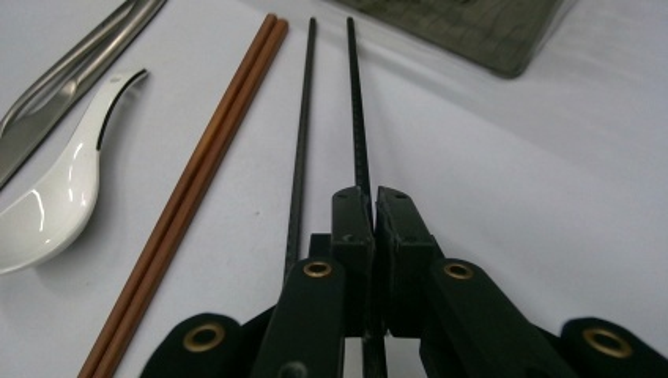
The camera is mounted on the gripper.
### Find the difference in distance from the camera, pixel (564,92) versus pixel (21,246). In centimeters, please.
3.7

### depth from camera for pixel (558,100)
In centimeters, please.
17.7

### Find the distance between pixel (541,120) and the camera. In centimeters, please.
17.2

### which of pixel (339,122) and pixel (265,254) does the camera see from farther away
pixel (339,122)

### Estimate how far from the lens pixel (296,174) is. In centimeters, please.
16.4

